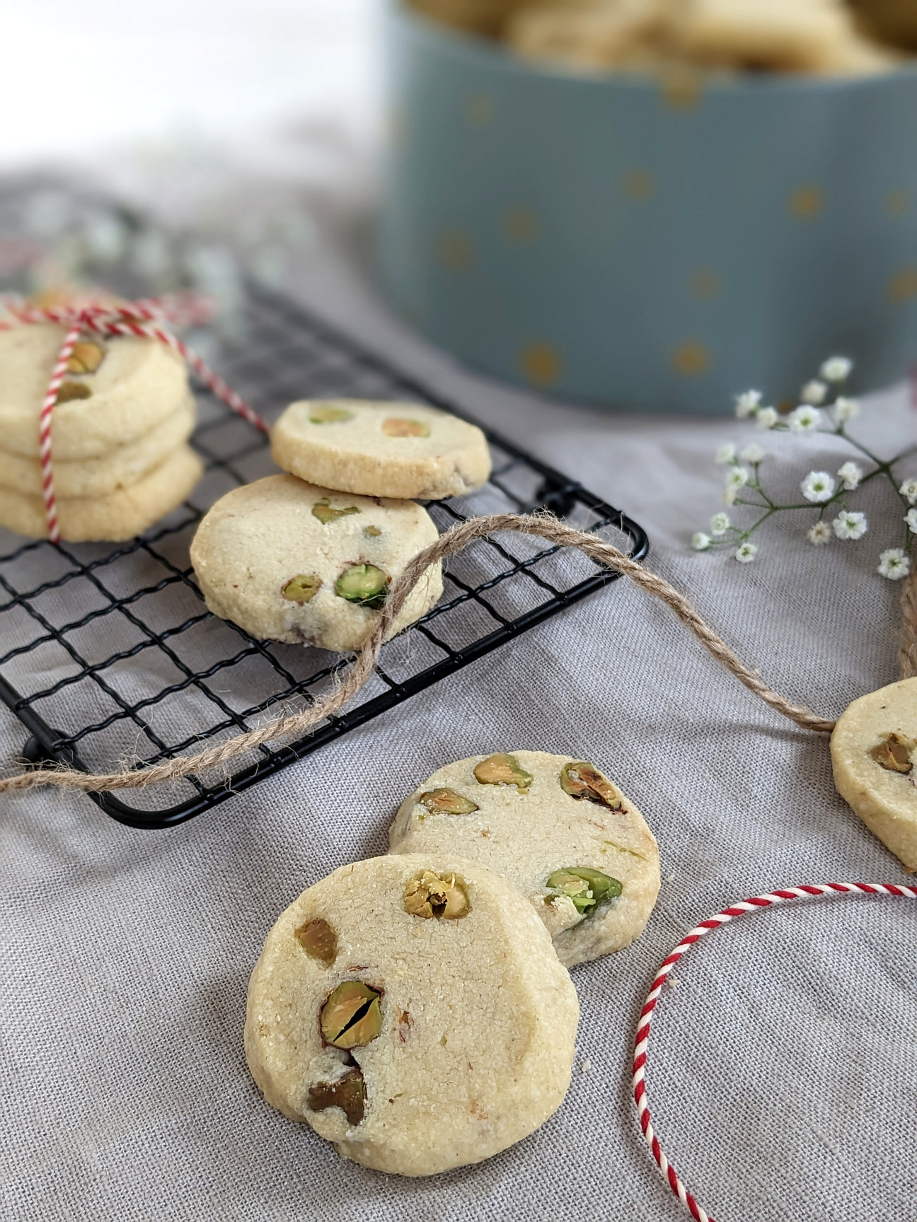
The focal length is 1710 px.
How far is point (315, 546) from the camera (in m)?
0.319
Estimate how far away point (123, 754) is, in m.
0.313
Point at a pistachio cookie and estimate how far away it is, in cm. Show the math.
Pixel: (411, 1013)
Opposite edges: (260, 959), (570, 1069)
Apparent size = √((570 − 260)² + (1069 − 959)²) = 329 px
Actual size ≈ 5.0 cm
Distance = focal length × actual size ÷ apparent size = 1710 × 5.0 ÷ 329 = 26.0 cm
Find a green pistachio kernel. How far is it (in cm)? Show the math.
Pixel: (584, 887)
Opposite edges: (548, 879), (619, 894)
Apparent size = √((619 − 548)² + (894 − 879)²) = 73 px
Actual size ≈ 1.2 cm
Distance = focal length × actual size ÷ apparent size = 1710 × 1.2 ÷ 73 = 28.1 cm
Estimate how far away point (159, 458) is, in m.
0.355
